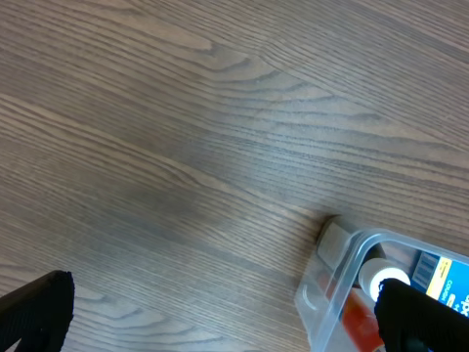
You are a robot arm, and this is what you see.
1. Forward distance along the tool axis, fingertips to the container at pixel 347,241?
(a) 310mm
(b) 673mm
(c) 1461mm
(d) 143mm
d
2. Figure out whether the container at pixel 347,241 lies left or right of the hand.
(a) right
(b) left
a
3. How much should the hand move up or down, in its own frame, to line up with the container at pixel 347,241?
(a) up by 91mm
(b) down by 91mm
b
